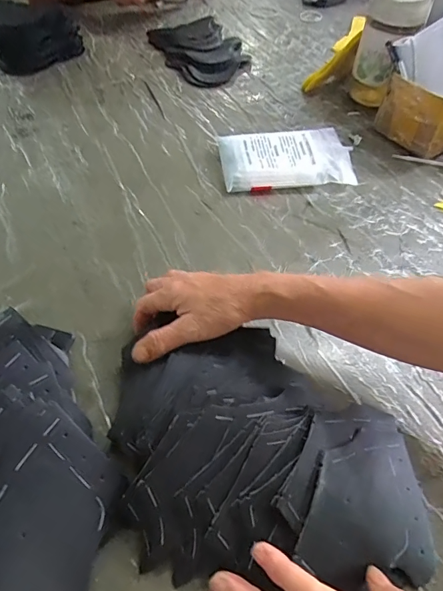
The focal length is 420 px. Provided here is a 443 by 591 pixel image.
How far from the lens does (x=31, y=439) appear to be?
0.303 metres

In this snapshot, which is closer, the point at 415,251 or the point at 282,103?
the point at 415,251

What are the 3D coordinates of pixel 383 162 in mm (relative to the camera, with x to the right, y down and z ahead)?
(229, -187, 594)

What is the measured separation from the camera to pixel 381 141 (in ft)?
2.022

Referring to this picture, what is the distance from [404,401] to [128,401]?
246 millimetres

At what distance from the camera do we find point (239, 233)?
0.504 meters

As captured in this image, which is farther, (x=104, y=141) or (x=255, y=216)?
(x=104, y=141)

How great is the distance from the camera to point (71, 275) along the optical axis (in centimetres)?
45.8

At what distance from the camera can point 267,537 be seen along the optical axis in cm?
28.4

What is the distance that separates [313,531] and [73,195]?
0.452 meters

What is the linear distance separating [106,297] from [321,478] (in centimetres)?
27.1

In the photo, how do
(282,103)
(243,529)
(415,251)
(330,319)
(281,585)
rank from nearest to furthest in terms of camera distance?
(281,585) → (243,529) → (330,319) → (415,251) → (282,103)

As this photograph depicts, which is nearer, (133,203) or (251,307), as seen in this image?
(251,307)

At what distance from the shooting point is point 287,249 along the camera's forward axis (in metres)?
0.492

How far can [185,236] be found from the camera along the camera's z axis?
1.629ft

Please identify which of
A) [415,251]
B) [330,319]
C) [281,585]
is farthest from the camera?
[415,251]

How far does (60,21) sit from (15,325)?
564 millimetres

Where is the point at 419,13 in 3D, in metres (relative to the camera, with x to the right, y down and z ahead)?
(0.264, -0.377, 0.563)

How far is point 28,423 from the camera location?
308 mm

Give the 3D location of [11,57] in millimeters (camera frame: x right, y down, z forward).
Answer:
(-341, -387, 686)

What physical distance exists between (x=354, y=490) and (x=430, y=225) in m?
0.348

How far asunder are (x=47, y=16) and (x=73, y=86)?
0.119 meters

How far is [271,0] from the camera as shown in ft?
2.893
